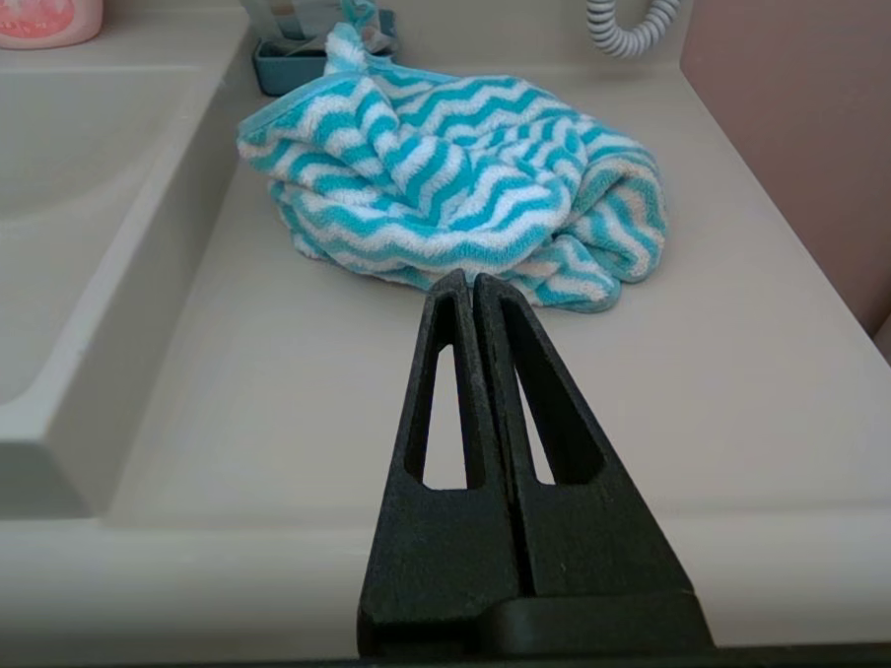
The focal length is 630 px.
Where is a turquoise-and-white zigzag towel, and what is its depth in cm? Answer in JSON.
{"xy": [444, 173], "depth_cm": 30.9}
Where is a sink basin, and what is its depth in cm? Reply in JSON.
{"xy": [15, 178], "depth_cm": 47.5}
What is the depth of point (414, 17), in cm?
50.7
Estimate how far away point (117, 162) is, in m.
0.466
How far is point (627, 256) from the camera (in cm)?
35.2
